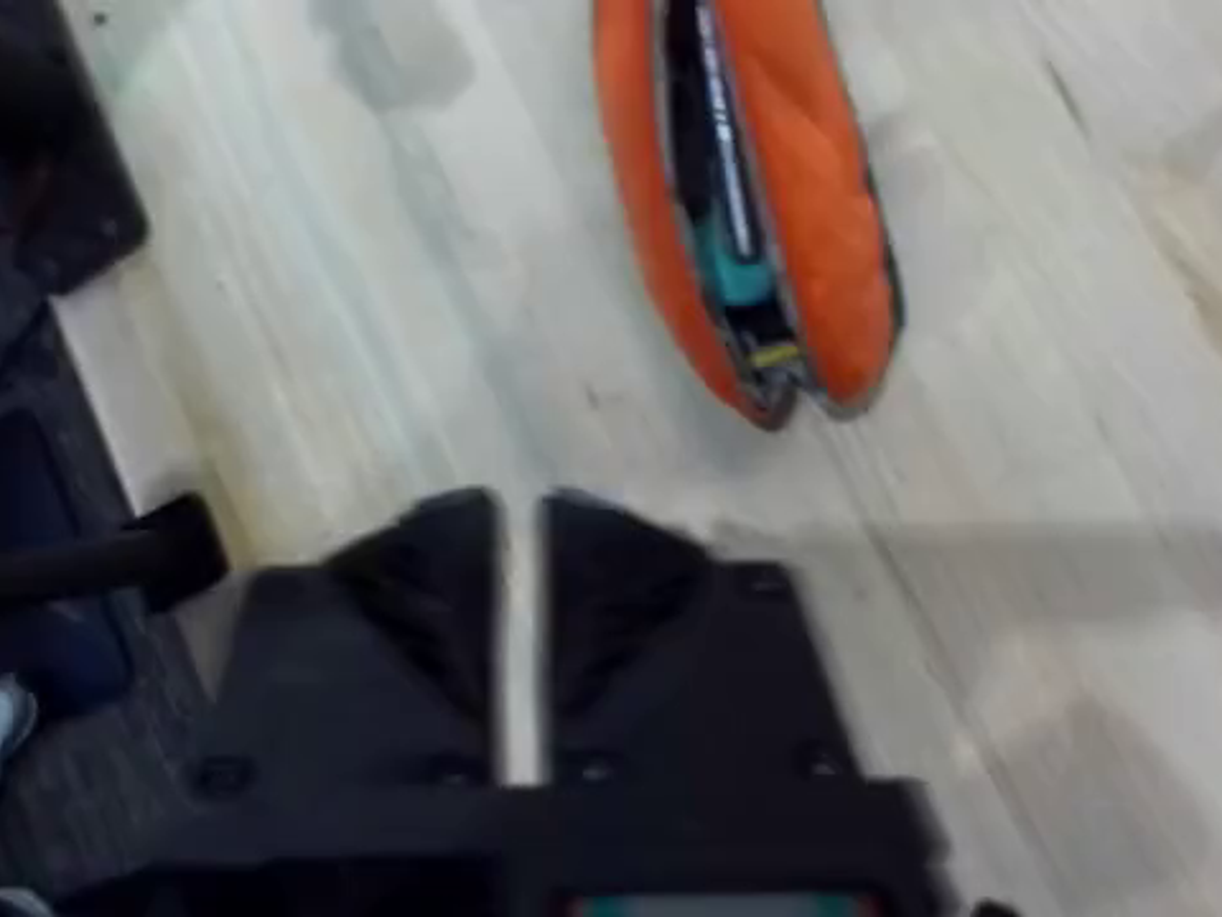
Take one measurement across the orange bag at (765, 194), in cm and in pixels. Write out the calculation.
Physical size ≈ 8.0 cm
Opposite edges: (633, 230), (867, 168)
Size in the image = √((867 - 633)² + (230 - 168)²) = 242 px
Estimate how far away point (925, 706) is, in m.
0.359
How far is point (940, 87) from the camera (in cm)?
36.0
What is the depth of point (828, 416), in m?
0.370
